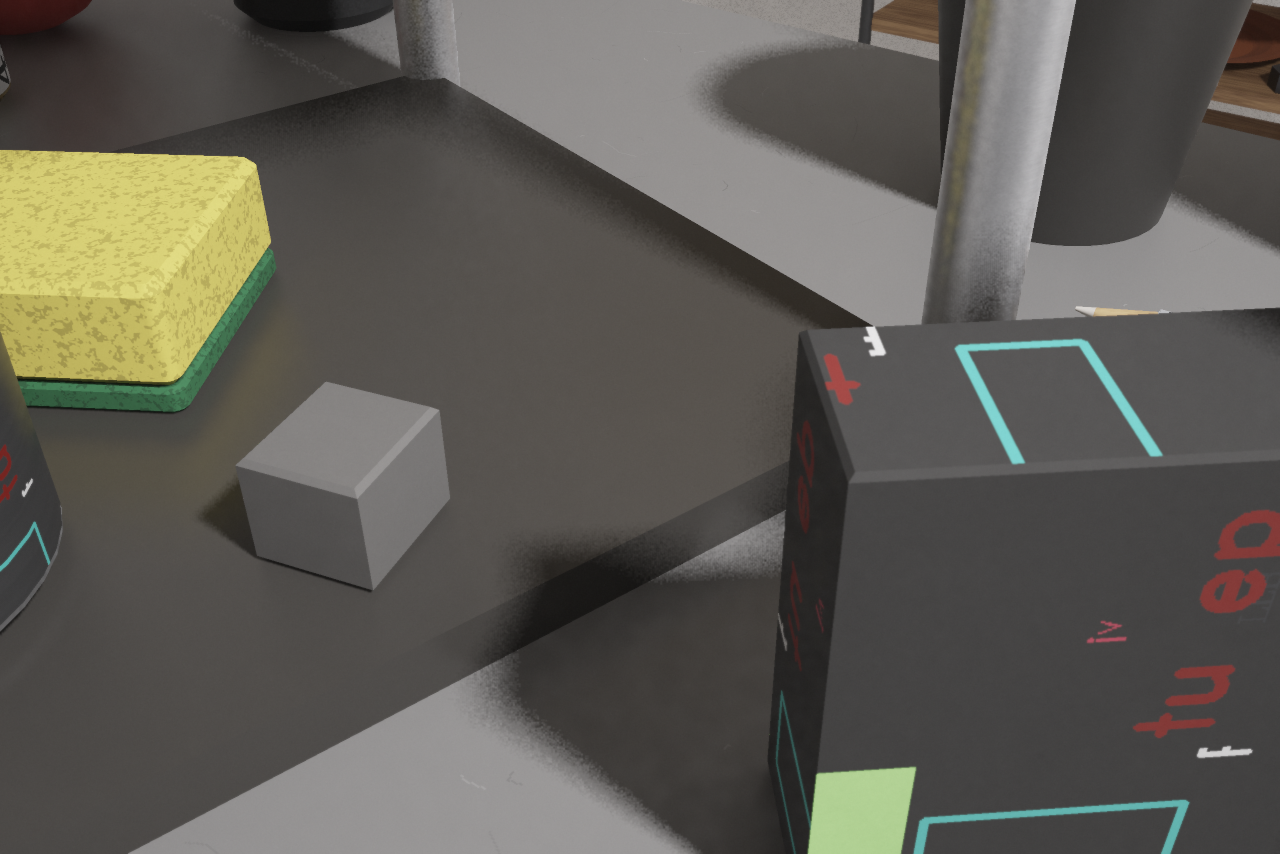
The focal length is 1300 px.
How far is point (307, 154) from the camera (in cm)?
35.8
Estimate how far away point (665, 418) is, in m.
0.255
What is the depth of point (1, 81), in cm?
41.4
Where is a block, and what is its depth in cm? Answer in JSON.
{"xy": [345, 483], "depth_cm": 20.5}
